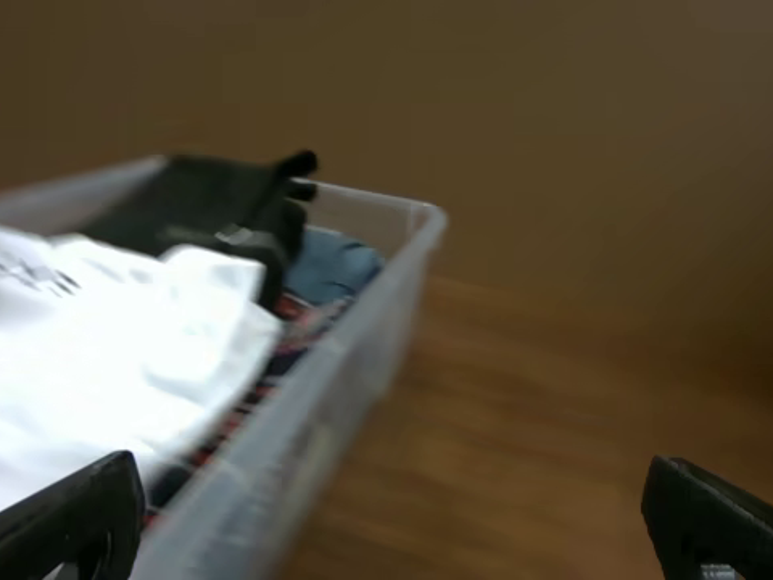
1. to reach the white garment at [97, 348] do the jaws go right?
no
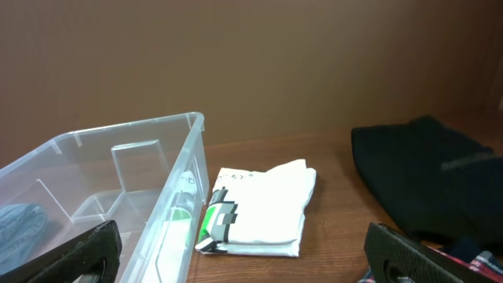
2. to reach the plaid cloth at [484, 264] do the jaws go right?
yes
